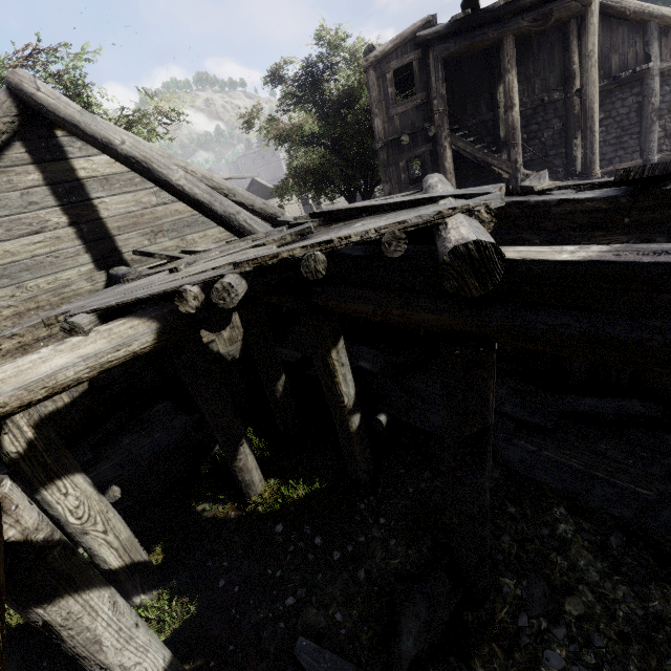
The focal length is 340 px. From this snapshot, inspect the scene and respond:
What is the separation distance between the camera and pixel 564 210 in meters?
4.36

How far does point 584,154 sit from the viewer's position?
11.4 m

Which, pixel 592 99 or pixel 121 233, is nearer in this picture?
pixel 121 233

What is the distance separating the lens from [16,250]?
19.2ft

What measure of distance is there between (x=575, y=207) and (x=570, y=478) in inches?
134

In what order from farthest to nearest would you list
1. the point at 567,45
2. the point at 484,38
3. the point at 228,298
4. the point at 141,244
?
1. the point at 567,45
2. the point at 484,38
3. the point at 141,244
4. the point at 228,298

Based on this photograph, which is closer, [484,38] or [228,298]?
[228,298]

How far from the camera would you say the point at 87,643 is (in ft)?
10.6

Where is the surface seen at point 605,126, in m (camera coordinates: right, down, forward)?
(10.18, -7.89, 12.65)

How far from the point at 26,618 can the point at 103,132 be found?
20.5ft

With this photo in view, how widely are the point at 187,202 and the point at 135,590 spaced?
21.6 ft

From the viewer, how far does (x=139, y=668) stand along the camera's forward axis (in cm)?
371

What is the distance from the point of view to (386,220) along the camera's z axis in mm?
3455

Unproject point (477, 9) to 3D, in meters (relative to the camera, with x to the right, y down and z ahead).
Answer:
(4.33, -9.93, 10.23)

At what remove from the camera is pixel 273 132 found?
1620cm

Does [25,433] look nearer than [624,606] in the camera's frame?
Yes

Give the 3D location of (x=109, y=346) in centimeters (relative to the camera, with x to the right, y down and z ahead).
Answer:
(-205, 10, 304)

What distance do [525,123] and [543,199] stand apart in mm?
11772

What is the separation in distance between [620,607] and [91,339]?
322 inches

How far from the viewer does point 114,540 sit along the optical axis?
5.27 m

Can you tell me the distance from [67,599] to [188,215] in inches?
271

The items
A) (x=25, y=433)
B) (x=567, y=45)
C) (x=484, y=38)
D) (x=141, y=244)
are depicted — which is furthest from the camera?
(x=567, y=45)

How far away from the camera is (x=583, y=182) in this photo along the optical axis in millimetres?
5020
